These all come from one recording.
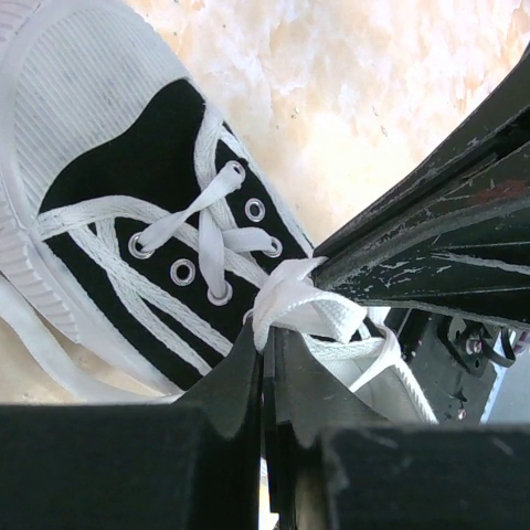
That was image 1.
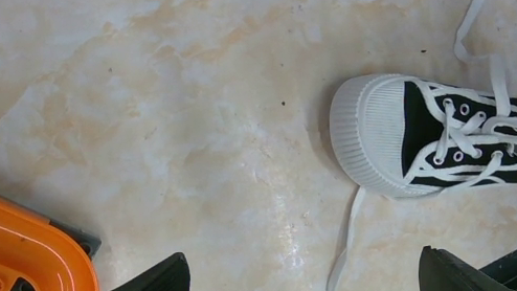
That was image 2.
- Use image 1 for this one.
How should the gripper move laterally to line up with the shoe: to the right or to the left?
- left
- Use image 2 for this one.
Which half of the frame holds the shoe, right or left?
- right
